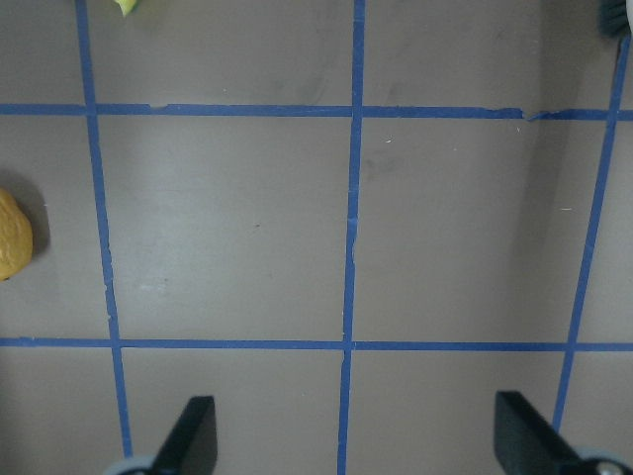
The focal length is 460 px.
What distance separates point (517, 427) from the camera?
12.8cm

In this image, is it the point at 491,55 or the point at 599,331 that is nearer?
the point at 491,55

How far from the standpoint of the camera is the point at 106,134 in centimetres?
42.9

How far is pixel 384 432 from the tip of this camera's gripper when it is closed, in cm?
39.7

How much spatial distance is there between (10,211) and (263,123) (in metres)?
0.246

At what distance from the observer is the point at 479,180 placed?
17.35 inches

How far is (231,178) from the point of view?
44.0cm

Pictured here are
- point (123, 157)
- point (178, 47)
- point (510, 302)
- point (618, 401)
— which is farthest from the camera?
point (618, 401)

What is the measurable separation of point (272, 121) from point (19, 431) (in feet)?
1.494

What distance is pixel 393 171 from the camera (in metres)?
0.438

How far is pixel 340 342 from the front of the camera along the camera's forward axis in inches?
19.15

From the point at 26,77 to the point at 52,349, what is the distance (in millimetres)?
278

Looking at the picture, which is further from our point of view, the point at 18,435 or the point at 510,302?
the point at 18,435

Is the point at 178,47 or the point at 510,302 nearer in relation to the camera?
the point at 178,47

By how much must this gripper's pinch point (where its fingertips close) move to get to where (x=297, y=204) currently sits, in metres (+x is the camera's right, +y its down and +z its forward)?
(-0.035, -0.089, 0.287)

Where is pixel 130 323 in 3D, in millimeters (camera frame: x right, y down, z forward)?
(-202, 93, 481)

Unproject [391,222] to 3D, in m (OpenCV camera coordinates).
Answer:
(0.068, -0.012, 0.452)

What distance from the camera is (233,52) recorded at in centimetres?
41.0

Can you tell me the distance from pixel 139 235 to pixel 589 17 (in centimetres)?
46.3

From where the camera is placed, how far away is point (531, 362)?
49.3 centimetres

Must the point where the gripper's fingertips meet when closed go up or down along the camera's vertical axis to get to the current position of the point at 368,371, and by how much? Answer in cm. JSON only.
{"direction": "down", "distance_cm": 8.9}

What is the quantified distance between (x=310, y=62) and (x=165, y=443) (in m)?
0.363

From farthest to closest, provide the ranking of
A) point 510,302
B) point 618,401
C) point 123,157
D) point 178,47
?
1. point 618,401
2. point 510,302
3. point 123,157
4. point 178,47

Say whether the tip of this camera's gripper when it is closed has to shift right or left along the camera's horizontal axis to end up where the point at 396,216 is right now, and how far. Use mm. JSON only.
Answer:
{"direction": "right", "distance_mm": 62}

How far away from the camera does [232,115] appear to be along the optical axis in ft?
1.391

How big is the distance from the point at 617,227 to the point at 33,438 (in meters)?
0.673

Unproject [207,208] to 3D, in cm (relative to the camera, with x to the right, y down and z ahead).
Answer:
(-11.3, -2.6, 44.8)
